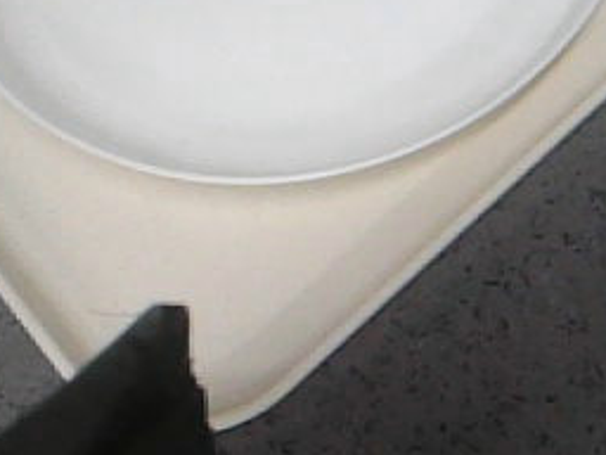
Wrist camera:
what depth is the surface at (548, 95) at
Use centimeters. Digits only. 27.8
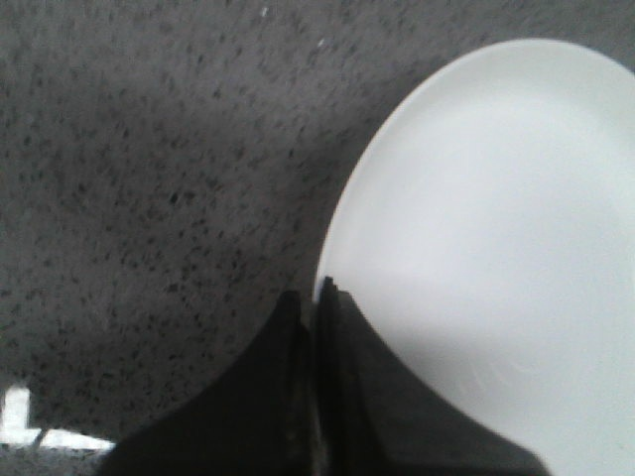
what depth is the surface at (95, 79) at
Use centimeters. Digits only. 16.4
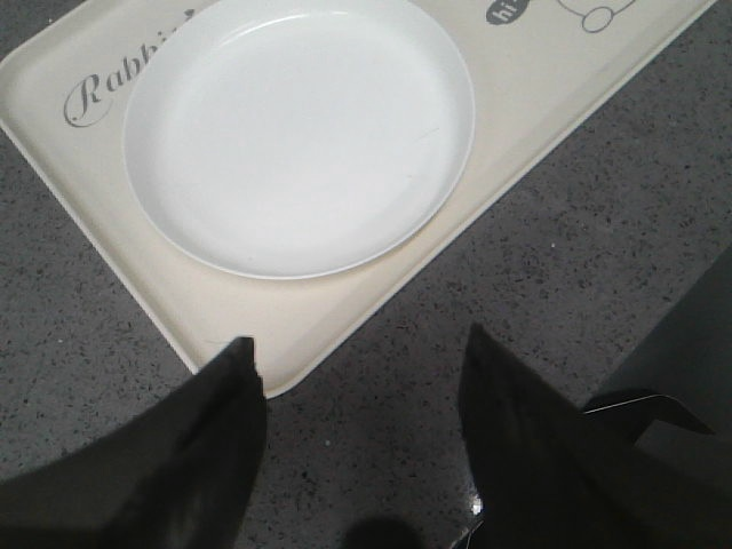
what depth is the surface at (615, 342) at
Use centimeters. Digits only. 25.8
